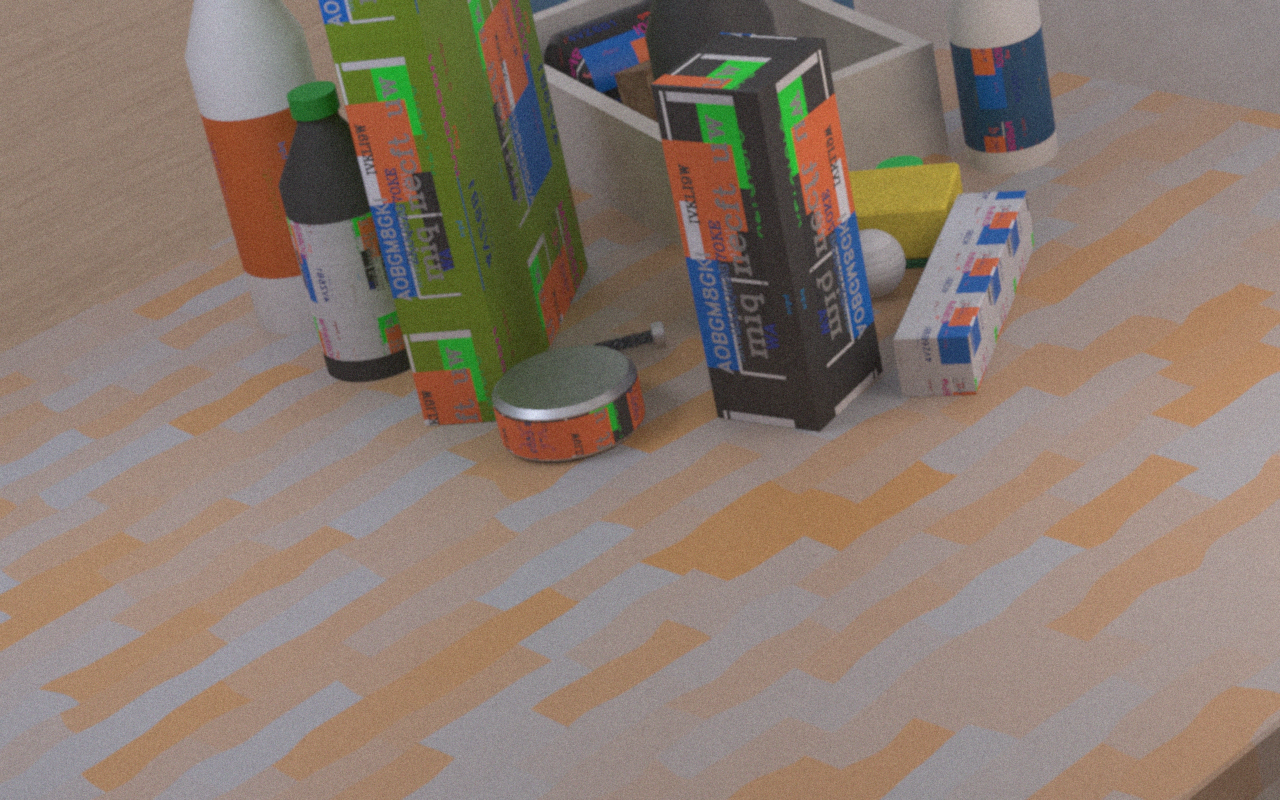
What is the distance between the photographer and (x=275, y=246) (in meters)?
1.927

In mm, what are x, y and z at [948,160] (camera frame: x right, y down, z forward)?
(203, -157, 2002)

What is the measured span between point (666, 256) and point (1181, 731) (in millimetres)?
657

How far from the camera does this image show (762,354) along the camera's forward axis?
5.575ft

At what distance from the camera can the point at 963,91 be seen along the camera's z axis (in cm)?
195.5

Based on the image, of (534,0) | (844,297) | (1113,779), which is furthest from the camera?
(534,0)

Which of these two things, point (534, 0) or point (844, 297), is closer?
point (844, 297)

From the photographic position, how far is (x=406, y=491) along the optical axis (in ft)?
5.696

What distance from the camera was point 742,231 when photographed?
1.663 m

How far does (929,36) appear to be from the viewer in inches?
96.40

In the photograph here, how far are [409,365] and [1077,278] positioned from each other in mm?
410

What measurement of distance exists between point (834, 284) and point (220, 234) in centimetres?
281.2

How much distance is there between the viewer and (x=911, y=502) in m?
1.616

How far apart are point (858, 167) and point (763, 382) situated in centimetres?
32.4

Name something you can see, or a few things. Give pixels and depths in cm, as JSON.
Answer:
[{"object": "bolt", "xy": [638, 339], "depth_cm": 183.2}]

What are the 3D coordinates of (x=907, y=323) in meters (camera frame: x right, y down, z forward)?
(0.151, -0.043, 1.718)

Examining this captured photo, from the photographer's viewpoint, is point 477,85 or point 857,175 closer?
point 477,85

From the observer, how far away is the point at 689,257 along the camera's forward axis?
1694 mm
